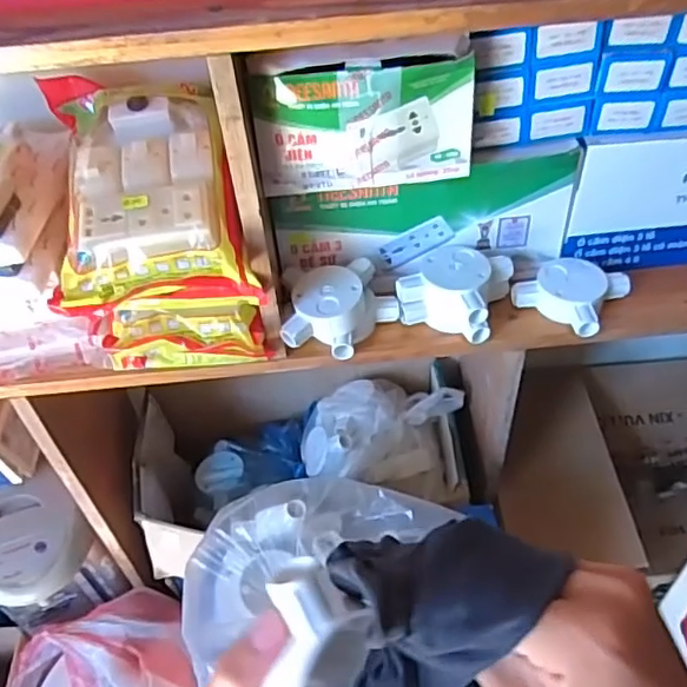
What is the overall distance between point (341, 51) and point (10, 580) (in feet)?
2.286

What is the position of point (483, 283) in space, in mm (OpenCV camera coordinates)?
(129, -55, 612)

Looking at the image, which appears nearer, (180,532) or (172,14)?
(172,14)

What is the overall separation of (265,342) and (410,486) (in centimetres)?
33.7

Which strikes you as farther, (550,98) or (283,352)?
(283,352)

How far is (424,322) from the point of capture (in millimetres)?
640

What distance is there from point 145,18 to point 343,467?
1.844 feet

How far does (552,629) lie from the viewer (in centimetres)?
22.2

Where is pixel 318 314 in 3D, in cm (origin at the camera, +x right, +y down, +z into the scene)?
(-2.2, -2.6, 59.9)

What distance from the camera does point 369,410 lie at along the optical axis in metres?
0.863

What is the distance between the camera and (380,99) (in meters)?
0.493

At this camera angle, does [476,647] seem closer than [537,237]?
Yes

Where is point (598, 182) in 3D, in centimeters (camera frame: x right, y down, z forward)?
(23.2, -14.7, 60.7)

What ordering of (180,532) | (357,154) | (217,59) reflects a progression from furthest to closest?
(180,532) → (357,154) → (217,59)

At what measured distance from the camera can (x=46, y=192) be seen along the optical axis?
1.905ft

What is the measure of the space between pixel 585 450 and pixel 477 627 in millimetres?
692

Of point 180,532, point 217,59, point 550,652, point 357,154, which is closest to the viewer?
point 550,652

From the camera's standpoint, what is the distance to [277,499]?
635 mm

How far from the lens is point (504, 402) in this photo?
70.6 cm

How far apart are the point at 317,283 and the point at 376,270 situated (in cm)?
6.7

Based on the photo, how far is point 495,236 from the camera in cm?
64.2

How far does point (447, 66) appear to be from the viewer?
0.490 meters

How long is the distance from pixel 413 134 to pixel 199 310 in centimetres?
22.7
